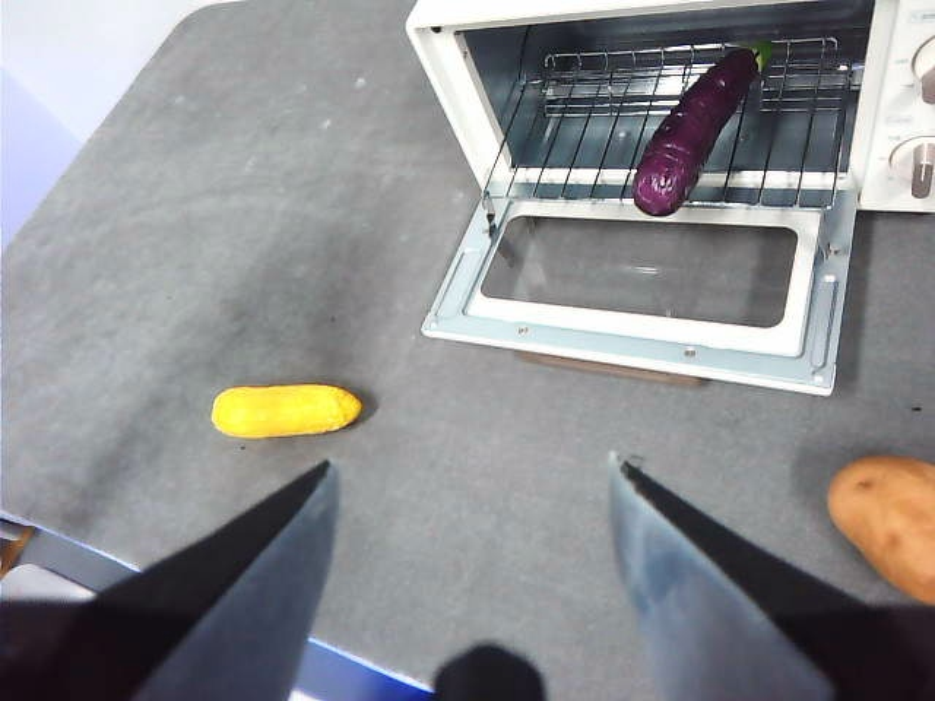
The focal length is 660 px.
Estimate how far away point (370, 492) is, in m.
0.51
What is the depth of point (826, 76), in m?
0.52
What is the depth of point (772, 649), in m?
0.08
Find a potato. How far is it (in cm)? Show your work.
Position in the image: (887, 520)
Edges: (880, 456), (880, 576)
Span in pixels = 576 - 456 = 120 px
Actual span ≈ 6.4 cm
Depth = focal length × actual span / span in pixels = 660 × 6.4 / 120 = 35.2 cm
